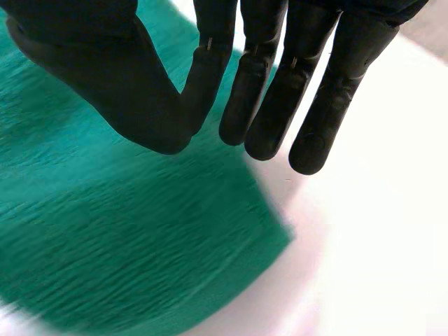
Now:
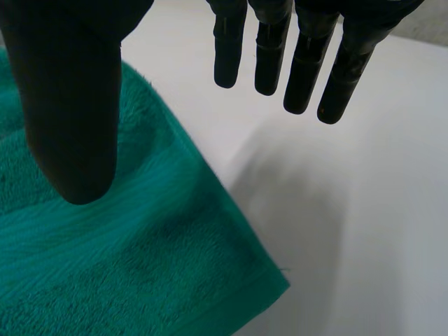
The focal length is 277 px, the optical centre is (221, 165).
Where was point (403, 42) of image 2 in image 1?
out of view
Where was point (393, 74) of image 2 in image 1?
out of view
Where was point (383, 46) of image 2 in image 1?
out of view
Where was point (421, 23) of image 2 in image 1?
out of view
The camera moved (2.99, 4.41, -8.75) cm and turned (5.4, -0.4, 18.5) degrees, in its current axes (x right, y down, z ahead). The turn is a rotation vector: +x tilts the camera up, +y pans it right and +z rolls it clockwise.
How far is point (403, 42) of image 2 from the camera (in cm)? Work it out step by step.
Match in image 1: out of view, so can't triangulate
Estimated depth ≈ 52.7 cm
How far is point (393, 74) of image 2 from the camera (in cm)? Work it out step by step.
Match in image 1: out of view, so can't triangulate
Estimated depth ≈ 46.1 cm
